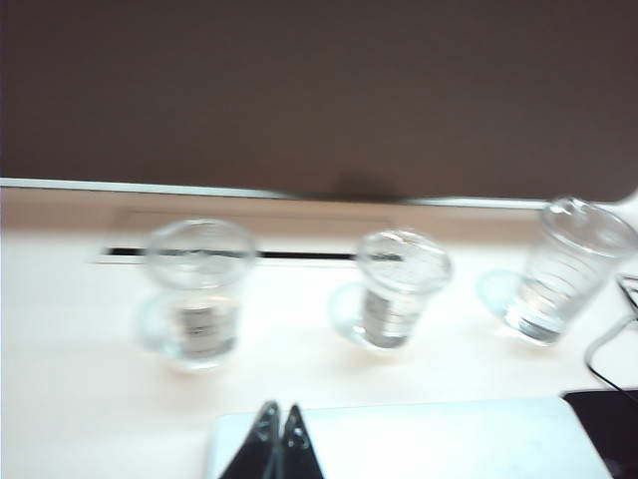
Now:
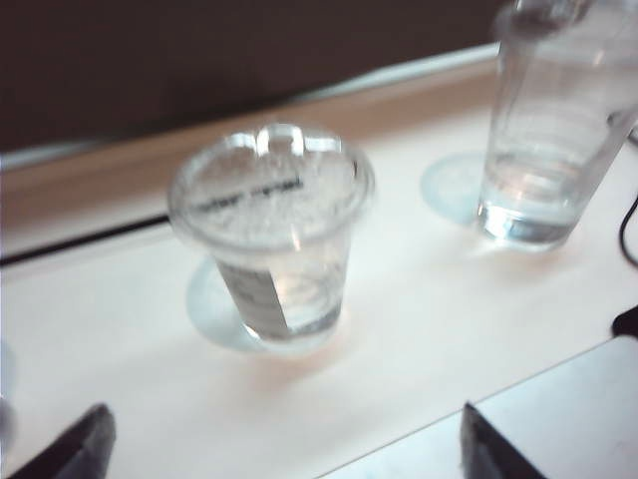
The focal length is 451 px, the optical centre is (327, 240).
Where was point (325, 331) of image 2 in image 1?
[395, 347]
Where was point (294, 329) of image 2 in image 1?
[384, 337]
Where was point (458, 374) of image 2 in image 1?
[466, 391]
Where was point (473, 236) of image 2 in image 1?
[498, 322]
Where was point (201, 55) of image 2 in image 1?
[360, 163]
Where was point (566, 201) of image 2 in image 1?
[559, 318]
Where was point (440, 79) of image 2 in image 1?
[509, 214]
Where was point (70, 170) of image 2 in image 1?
[260, 207]
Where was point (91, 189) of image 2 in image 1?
[272, 223]
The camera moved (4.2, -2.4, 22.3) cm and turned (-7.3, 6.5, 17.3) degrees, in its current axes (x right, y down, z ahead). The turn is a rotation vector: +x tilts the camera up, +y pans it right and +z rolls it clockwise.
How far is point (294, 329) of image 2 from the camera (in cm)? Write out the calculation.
Match in image 1: (384, 337)
Lens distortion: small
With the camera's turn undone = (384, 337) rotated by (7.3, -6.5, -17.3) degrees = (350, 265)
Parallax in y = 265 − 329 = -64 px
Pixels from centre = 265 − 240 = 25 px
Depth = (focal length × move down − pixels from centre × move ahead) / parallax = (451 × (-2.4) − 25 × 22.3) / (-64) = (-1082.4 − 557.5) / (-64) = -1639.9 / (-64) = 25.6 cm
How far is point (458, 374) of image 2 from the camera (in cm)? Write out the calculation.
Match in image 1: (466, 391)
Lens distortion: small
With the camera's turn undone = (466, 391) rotated by (7.3, -6.5, -17.3) degrees = (437, 289)
Parallax in y = 289 − 374 = -85 px
Pixels from centre = 289 − 240 = 49 px
Depth = (focal length × move down − pixels from centre × move ahead) / parallax = (451 × (-2.4) − 49 × 22.3) / (-85) = (-1082.4 − 1092.7) / (-85) = -2175.1 / (-85) = 25.6 cm
